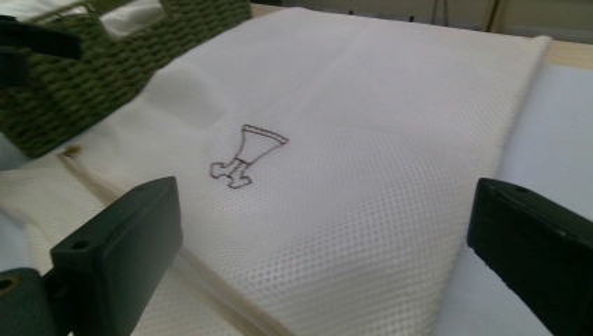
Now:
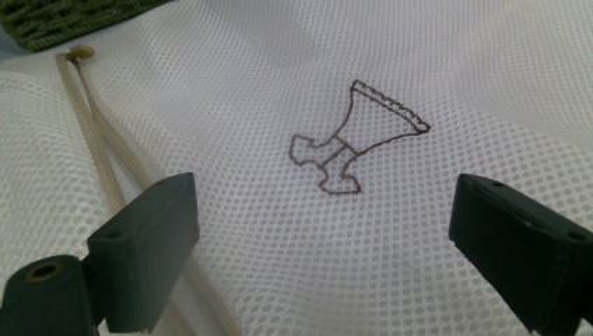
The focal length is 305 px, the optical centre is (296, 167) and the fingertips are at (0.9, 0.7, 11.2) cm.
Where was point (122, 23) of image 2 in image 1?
[94, 125]
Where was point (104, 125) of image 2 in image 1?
[97, 186]
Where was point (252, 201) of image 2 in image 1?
[192, 203]
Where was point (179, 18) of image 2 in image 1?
[133, 114]
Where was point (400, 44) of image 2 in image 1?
[269, 98]
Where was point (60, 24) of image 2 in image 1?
[53, 135]
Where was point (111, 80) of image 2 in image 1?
[95, 161]
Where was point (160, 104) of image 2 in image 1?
[130, 166]
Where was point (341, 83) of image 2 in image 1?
[236, 128]
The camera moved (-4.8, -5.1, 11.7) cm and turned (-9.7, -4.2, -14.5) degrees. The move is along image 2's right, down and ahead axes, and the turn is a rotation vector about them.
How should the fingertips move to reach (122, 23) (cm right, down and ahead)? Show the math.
In image 1: (94, 125)
Lens distortion: small
With the camera's turn undone = (94, 125) rotated by (9.7, 4.2, 14.5) degrees = (138, 26)
Shift in x = 138 - 122 = 16 px
Pixels from centre = 138 - 296 = -158 px
Depth = (focal length × move right - pixels from centre × move ahead) / shift = (305 × (-4.8) - (-158) × 11.7) / 16 = (-1464 - (-1848.6)) / 16 = 384.6 / 16 = 24.0 cm
Right of the camera ≈ -13.9 cm
Down from the camera ≈ -11.5 cm
From the fingertips = (right, down, depth) - fingertips = (-13.9, -11.5, 24.0) - (0.9, 0.7, 11.2) = (-14.8, -12.2, 12.8) cm
Between the fingers? no
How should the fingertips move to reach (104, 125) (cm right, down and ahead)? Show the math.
In image 1: (97, 186)
Lens distortion: small
With the camera's turn undone = (97, 186) rotated by (9.7, 4.2, 14.5) degrees = (132, 89)
Shift in y = 89 - 125 = -36 px
Pixels from centre = 89 - 167 = -78 px
Depth = (focal length × move down - pixels from centre × move ahead) / shift = (305 × (-5.1) - (-78) × 11.7) / (-36) = (-1555.5 - (-912.6)) / (-36) = -642.9 / (-36) = 17.9 cm
Right of the camera = (x - centre x) × depth / focal length = (104 - 296) × 17.9 / 305 = -11.3 cm
Down from the camera = (y - centre y) × depth / focal length = (125 - 167) × 17.9 / 305 = -2.5 cm
From the fingertips = (right, down, depth) - fingertips = (-11.3, -2.5, 17.9) - (0.9, 0.7, 11.2) = (-12.2, -3.2, 6.7) cm
Between the fingers? no
